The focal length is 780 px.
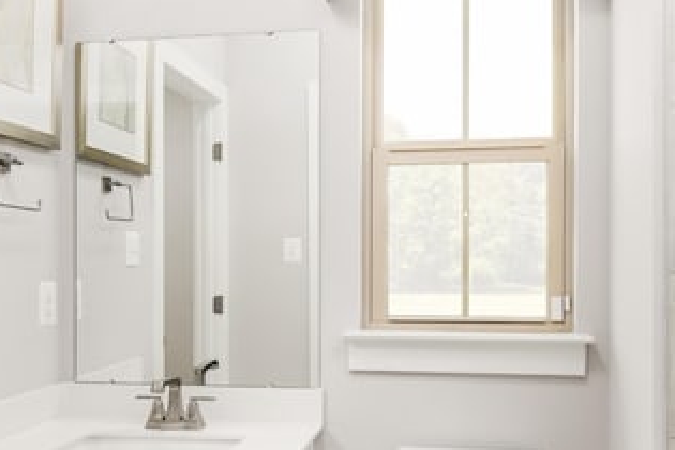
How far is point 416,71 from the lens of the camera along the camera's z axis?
2245 mm

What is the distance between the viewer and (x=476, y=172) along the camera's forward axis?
2.19 metres

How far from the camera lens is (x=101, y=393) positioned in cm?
220

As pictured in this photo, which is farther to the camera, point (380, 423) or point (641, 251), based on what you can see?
point (380, 423)

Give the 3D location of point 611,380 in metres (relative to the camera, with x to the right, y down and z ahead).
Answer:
(0.72, 0.41, 2.04)

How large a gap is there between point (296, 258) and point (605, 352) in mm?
868

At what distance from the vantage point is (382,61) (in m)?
2.26

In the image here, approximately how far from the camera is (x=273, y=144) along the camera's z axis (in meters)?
2.22

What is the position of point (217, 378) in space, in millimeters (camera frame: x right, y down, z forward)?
(-342, 437, 2186)

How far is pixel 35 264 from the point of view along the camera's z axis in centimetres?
210

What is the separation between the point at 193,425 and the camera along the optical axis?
2035 mm

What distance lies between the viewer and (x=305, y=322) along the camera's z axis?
7.18ft

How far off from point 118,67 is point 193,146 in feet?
1.05

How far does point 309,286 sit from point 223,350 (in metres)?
0.31

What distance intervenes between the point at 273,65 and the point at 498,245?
802mm

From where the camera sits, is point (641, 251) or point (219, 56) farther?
point (219, 56)

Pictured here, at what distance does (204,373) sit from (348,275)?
50 centimetres

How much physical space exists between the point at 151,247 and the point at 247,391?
1.64ft

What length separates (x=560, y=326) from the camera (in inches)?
83.7

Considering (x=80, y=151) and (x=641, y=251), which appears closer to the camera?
(x=641, y=251)

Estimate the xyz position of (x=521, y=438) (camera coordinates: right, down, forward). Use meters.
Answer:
(0.50, 0.58, 2.10)
